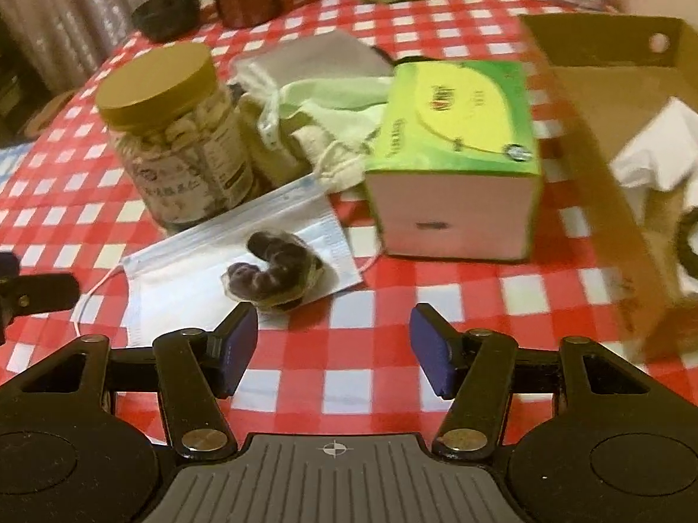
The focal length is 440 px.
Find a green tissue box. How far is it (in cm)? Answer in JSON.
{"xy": [454, 169], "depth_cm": 22.9}
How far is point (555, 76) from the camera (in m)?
0.304
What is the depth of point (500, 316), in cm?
25.0
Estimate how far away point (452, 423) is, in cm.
6.6
